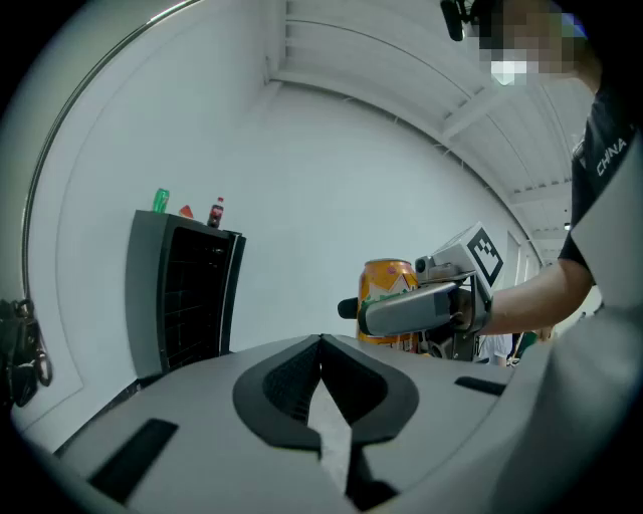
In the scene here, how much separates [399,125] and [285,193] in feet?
5.024

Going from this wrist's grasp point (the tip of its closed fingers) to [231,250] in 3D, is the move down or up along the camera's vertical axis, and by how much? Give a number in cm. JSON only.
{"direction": "up", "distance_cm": 8.9}

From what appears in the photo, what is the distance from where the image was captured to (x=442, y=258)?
5.93 inches

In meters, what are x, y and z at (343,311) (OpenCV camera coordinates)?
(0.028, 0.071, 0.189)

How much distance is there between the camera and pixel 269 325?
3.542 ft

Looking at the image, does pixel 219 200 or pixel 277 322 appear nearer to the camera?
pixel 219 200

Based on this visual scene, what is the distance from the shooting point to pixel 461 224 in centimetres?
136.8

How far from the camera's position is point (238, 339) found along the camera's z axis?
3.447 ft

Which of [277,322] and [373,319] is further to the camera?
[277,322]

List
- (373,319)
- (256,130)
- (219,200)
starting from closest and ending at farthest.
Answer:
(373,319) → (219,200) → (256,130)

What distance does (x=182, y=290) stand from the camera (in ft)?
2.245

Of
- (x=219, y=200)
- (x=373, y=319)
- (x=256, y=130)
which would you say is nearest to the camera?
(x=373, y=319)

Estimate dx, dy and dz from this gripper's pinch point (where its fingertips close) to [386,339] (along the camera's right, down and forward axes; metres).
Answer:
(0.050, 0.021, 0.010)

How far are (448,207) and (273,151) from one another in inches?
72.41

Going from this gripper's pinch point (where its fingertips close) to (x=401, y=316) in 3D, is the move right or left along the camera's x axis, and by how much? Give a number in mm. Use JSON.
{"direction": "right", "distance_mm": 51}

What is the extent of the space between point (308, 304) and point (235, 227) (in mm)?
807

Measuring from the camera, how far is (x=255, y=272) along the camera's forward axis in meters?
1.073

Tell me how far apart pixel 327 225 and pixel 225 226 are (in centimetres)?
77.7

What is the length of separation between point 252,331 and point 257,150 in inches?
58.32

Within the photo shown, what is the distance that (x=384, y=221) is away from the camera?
1210mm

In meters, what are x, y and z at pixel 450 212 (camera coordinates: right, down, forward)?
(1.419, -0.498, 1.339)

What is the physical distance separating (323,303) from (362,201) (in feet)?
2.898

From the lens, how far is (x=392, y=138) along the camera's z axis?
125.5 cm

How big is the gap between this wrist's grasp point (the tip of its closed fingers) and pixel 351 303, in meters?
0.081

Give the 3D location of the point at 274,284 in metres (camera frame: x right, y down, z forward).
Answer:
(-0.349, 0.203, 1.089)

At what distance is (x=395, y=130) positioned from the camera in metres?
1.267
